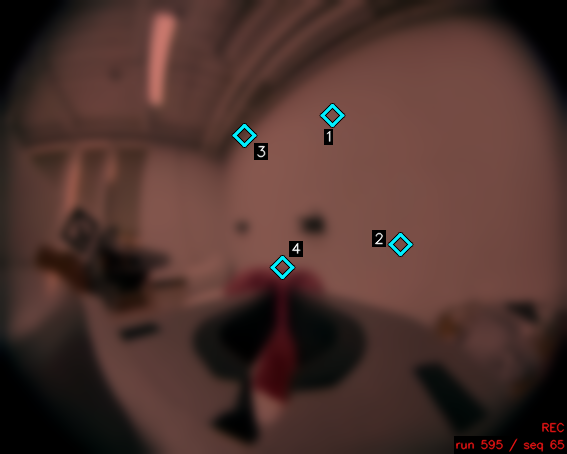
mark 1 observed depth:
0.739 meters
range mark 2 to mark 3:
2.309 meters
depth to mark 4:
1.179 meters
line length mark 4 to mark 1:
1.262 meters
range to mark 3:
1.829 meters
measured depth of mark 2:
0.511 meters
